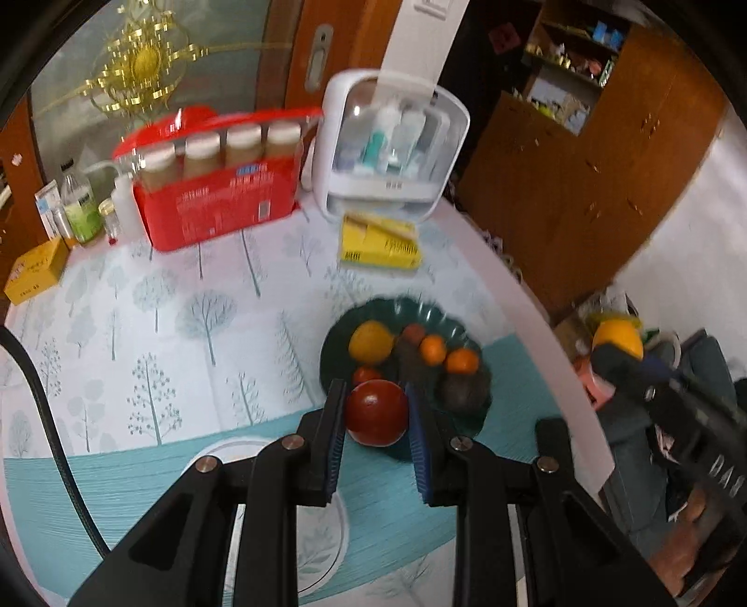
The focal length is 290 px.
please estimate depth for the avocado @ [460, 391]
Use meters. 0.326 m
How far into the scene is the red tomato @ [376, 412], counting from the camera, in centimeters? 10.4 cm
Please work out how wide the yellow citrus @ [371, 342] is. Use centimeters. 5.4 cm
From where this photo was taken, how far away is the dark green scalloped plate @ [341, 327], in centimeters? 37.8 cm
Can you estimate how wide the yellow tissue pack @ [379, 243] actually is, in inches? 3.1 in
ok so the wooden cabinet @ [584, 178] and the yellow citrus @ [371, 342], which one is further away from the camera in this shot the wooden cabinet
